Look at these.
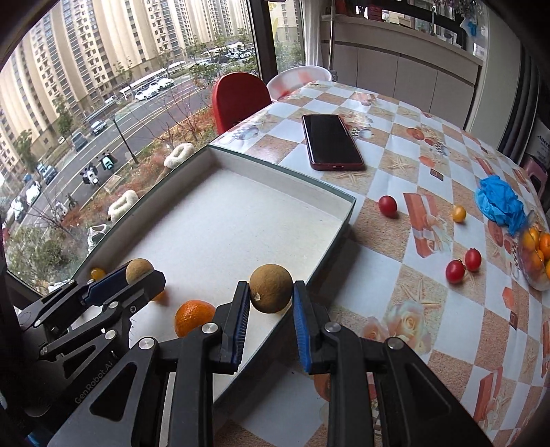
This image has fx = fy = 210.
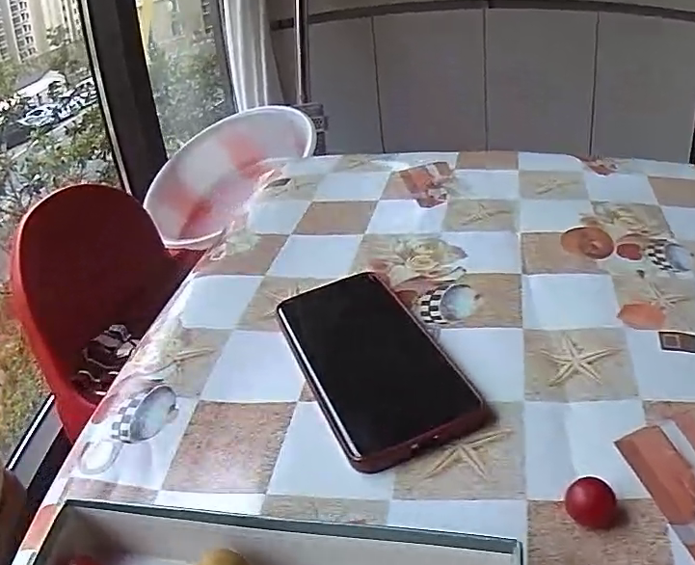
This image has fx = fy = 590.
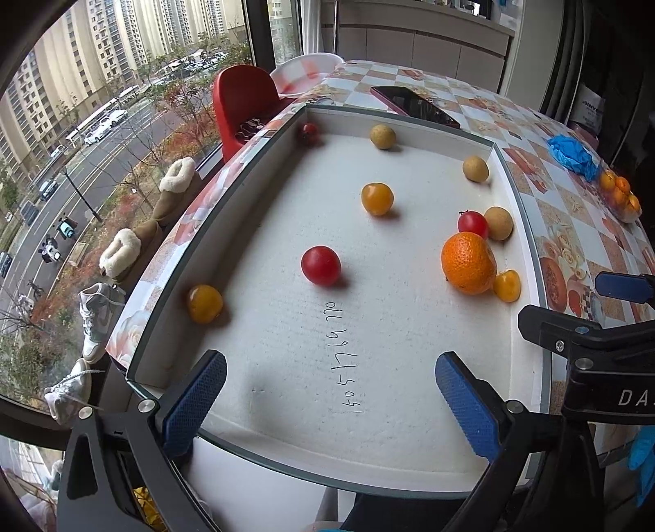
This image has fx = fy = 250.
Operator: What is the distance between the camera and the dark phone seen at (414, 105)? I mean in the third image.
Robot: The distance from the camera to the dark phone seen at (414, 105) comes out to 29.4 centimetres.
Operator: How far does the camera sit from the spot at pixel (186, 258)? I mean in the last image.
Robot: The spot at pixel (186, 258) sits 13.3 centimetres from the camera.
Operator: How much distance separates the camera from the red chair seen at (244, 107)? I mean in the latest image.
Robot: The red chair seen at (244, 107) is at a depth of 71.8 centimetres.
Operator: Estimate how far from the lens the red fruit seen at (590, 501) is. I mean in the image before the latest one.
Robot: The red fruit seen at (590, 501) lies at roughly 21.9 centimetres from the camera.
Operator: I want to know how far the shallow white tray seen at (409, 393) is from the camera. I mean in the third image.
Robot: The shallow white tray seen at (409, 393) appears at a camera distance of 11.9 centimetres.
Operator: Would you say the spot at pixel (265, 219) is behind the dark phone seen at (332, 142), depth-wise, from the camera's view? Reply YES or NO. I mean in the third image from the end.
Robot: NO
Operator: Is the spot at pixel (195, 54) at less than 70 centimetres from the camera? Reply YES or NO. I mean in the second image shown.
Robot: NO
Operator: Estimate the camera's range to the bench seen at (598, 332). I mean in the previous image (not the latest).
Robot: Relative to the camera, the bench seen at (598, 332) sits at a depth of 33.9 centimetres.
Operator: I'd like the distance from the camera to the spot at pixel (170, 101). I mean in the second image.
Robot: From where the picture was taken, the spot at pixel (170, 101) is about 153.2 centimetres away.
